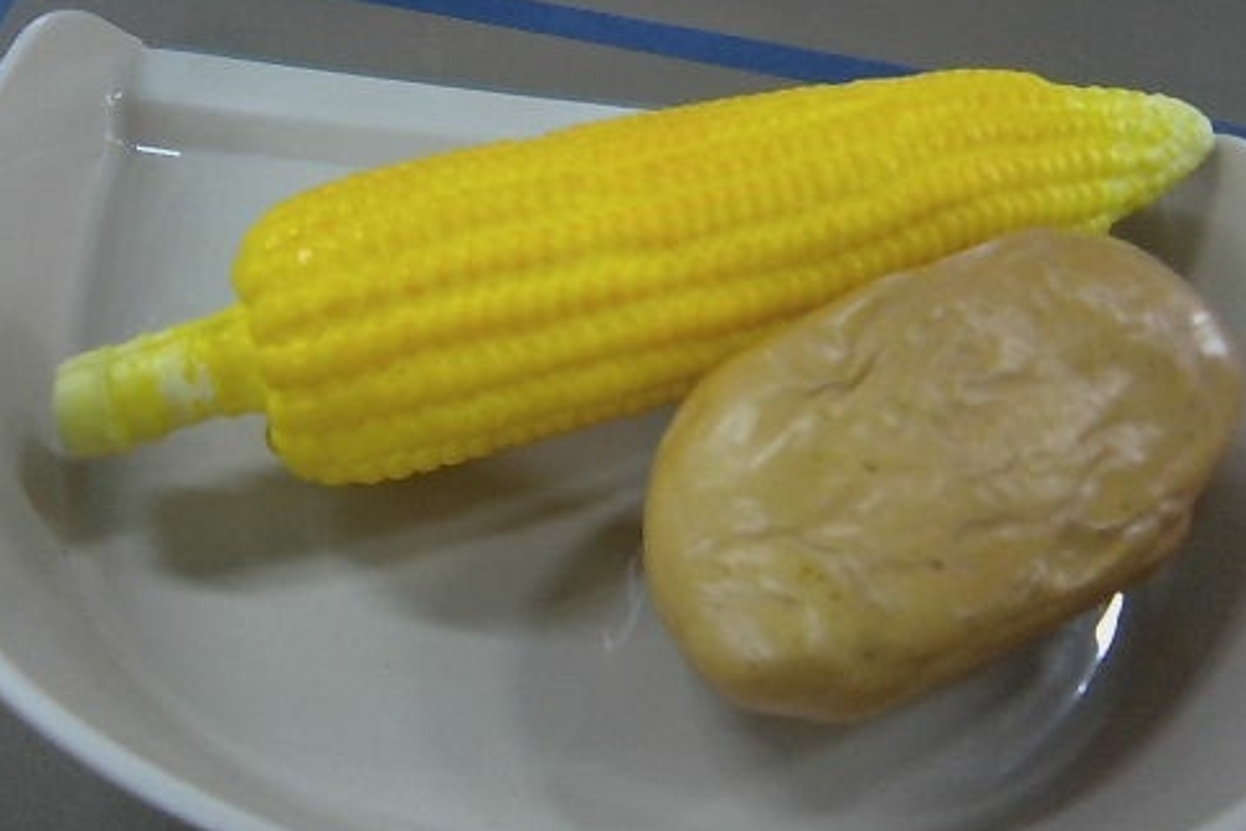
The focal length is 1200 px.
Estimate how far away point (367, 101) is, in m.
0.253
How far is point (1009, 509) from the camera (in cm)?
15.5
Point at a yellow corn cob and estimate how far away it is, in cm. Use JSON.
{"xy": [447, 308], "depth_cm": 17.5}
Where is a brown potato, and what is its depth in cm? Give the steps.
Location: (981, 442)
Edge pixels: (658, 608), (1221, 327)
Apparent size = √((1221 - 658)² + (608 - 327)²) = 629 px
Physical size ≈ 8.9 cm
Distance = focal length · physical size / apparent size = 1200 · 8.9 / 629 = 17.0 cm
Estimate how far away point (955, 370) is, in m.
0.165
